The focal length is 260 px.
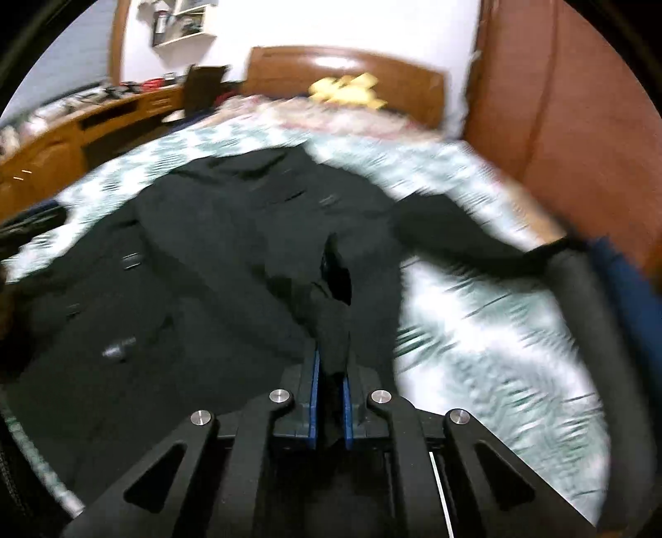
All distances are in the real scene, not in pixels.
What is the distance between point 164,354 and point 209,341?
0.041 meters

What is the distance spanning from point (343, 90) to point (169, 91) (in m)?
1.202

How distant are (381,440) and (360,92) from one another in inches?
71.24

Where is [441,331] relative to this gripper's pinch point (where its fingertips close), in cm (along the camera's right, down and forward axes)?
(10.5, 1.1, 10.1)

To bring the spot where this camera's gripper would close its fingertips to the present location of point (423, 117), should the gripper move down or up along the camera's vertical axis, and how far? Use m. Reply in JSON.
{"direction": "up", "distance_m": 1.192}

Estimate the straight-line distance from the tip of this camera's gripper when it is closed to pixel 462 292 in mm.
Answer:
201

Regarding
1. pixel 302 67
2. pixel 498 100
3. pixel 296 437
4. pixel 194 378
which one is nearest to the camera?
pixel 296 437

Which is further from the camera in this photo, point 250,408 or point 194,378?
point 194,378

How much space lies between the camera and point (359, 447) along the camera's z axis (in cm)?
6.6

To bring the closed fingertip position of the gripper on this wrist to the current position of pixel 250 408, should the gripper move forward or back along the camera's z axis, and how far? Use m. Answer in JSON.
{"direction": "back", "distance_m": 0.058}

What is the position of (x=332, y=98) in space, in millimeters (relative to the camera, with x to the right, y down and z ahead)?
(11, -1147, 1337)

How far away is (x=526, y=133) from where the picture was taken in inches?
23.50

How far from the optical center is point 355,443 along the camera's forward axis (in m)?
0.066

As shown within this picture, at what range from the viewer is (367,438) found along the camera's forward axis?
0.065 m

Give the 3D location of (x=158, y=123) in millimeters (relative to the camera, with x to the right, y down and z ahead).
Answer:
(-1165, -1061, 1212)

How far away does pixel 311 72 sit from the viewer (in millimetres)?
1346

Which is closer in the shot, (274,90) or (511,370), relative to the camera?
(511,370)

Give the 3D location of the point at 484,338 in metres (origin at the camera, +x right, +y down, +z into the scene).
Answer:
(0.155, 0.058, 0.226)

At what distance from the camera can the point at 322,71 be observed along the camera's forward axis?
52.82 inches

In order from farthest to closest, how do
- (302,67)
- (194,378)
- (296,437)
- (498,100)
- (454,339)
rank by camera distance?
(302,67) > (498,100) > (454,339) > (194,378) > (296,437)

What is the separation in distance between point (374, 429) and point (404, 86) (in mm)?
1971

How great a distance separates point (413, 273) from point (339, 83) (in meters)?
1.708

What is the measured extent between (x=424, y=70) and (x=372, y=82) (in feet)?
1.364

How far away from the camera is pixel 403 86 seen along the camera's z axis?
4.495 feet

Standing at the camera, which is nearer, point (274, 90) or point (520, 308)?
point (520, 308)

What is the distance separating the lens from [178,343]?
0.177 metres

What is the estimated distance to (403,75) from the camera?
132.9cm
